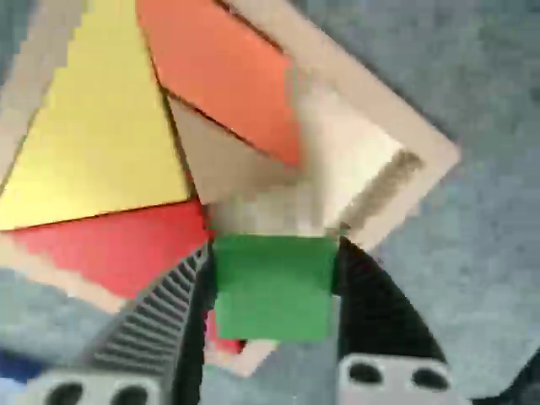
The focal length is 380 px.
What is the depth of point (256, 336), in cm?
12.9
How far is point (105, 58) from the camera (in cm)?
10.3
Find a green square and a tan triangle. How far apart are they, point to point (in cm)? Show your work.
Green square: pixel (274, 278), depth ≈ 12.0 cm
Tan triangle: pixel (228, 168), depth ≈ 11.9 cm
Difference across the image ≈ 3.8 cm
Depth difference = 12.0 - 11.9 = 0.1 cm
Straight-line distance = sqrt(difference across the image^2 + depth difference^2) = sqrt(3.8^2 + 0.1^2) = 3.8 cm
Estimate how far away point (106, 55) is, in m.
0.102
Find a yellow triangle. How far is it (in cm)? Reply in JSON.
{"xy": [98, 155], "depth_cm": 11.5}
